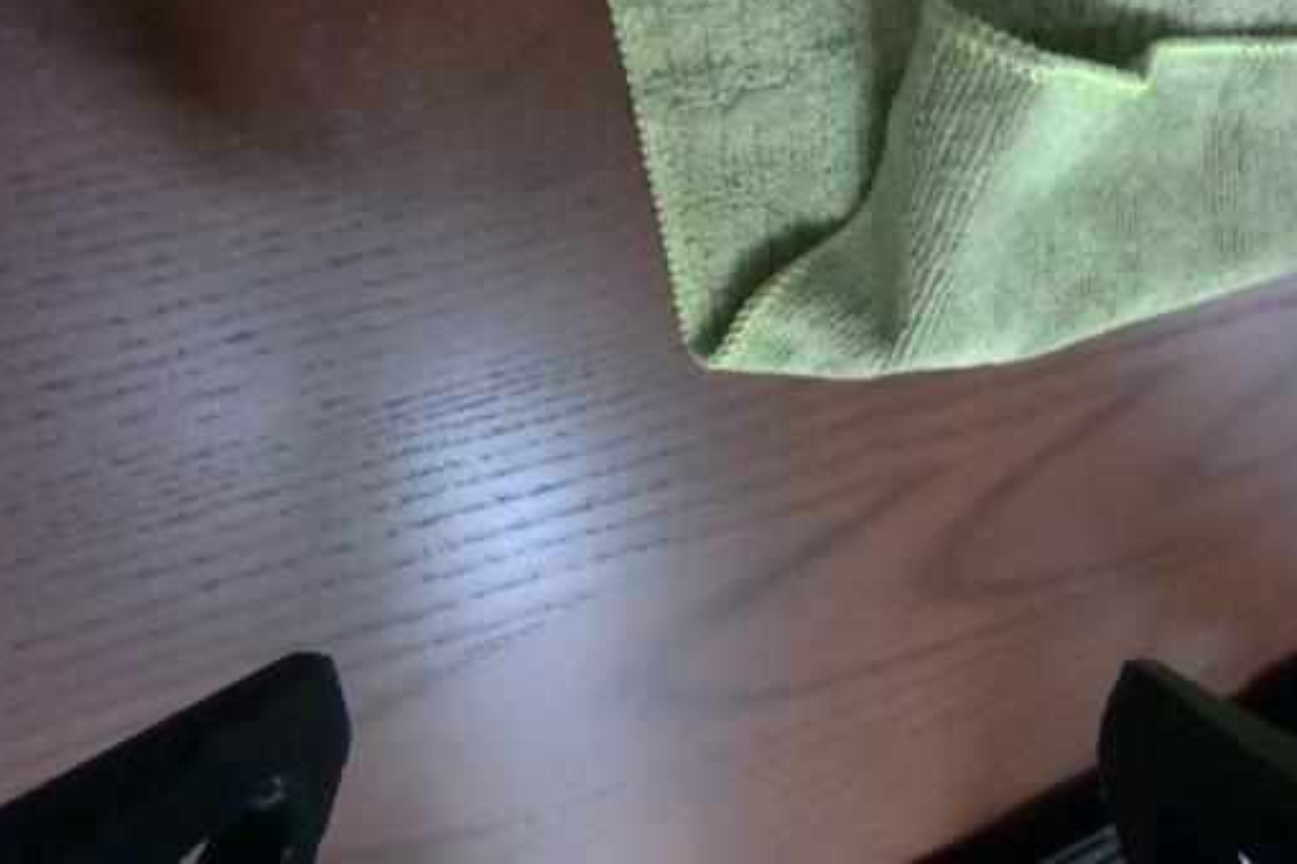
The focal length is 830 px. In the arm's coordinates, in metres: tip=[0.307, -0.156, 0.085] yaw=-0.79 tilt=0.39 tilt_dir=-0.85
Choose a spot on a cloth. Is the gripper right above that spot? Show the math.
Cloth: pixel (1000, 146)
Where the gripper would land: (534, 367)
Error right in the picture ≈ 0.100 m
Error up in the picture ≈ 0.044 m
Picture right, in the arm's axes = (cos(yaw), sin(yaw)) = (cos(-0.79), sin(-0.79)) = (0.704, -0.710)
Picture up, in the arm's axes = (-sin(yaw), cos(yaw)) = (0.710, 0.704)
Move = error right * picture right + error up * picture up = 0.100 * (0.704, -0.710) + 0.044 * (0.710, 0.704) = (0.102, -0.040) m
Goal = tip + move = (0.307, -0.156) + (0.102, -0.040) = (0.409, -0.196) m
Length of the move = sqrt(0.102^2 + (-0.040)^2) = 0.110 m
Lined up (within 0.02 m)? 0.110 >= 0.02, so no
